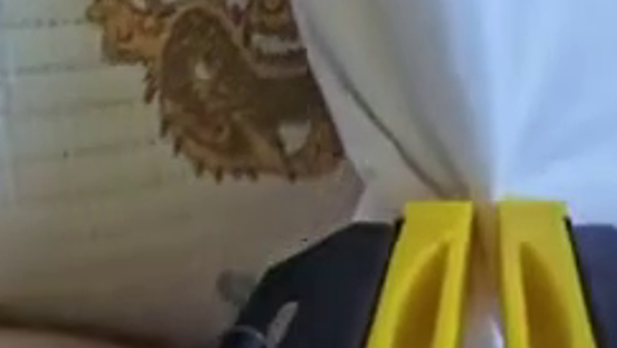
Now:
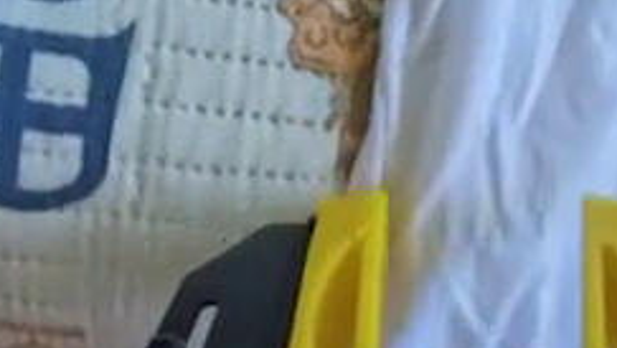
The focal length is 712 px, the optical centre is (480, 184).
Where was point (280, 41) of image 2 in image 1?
[96, 45]
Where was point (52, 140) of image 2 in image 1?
out of view
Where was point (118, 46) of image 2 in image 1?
out of view
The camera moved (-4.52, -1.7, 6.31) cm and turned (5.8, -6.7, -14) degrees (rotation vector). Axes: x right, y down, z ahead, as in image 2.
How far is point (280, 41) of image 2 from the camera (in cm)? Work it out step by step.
Match in image 1: (96, 45)
Lens distortion: too large to triangulate
Depth ≈ 22.4 cm
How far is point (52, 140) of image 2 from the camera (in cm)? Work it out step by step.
Match in image 1: out of view, so can't triangulate
Depth ≈ 19.4 cm
